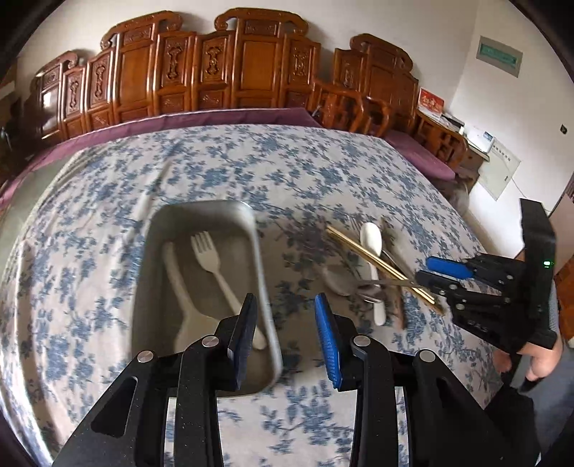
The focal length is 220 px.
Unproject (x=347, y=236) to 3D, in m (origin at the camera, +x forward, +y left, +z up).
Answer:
(0.328, -0.092, 0.013)

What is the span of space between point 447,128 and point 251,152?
139.2cm

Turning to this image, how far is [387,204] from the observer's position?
1.332ft

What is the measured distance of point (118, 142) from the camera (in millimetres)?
444

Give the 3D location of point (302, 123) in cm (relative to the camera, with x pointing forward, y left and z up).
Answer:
(93.6, -7.4, 57.3)

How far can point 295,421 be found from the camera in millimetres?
158

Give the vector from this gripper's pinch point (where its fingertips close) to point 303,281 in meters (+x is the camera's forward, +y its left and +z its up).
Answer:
(0.133, -0.021, -0.010)

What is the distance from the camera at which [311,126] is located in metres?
0.929

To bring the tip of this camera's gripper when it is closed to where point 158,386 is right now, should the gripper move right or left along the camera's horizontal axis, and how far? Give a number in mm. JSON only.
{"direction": "left", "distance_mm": 45}

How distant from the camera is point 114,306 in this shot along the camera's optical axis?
0.193m

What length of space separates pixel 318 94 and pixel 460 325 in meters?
1.247

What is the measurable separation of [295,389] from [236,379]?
0.148m

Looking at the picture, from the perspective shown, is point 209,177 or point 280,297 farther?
point 209,177

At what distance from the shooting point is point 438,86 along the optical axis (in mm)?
1125

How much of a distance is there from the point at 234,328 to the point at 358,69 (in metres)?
1.539

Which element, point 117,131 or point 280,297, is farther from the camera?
point 117,131

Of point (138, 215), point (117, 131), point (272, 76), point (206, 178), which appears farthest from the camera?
point (272, 76)

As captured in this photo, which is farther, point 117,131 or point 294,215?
point 117,131

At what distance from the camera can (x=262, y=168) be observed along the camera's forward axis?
414mm

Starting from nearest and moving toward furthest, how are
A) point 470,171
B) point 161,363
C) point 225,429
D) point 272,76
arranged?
point 161,363
point 225,429
point 272,76
point 470,171

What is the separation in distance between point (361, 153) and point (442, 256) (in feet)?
1.186

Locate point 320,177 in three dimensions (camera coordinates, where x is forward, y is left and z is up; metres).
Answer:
(0.425, -0.067, 0.134)

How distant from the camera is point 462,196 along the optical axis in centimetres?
134.1

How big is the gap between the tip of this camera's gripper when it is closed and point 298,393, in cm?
11.8

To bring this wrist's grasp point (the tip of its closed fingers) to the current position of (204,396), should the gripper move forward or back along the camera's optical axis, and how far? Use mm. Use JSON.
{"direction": "back", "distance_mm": 80}

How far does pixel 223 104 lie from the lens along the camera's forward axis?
100.0 centimetres

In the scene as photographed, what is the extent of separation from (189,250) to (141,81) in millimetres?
1225
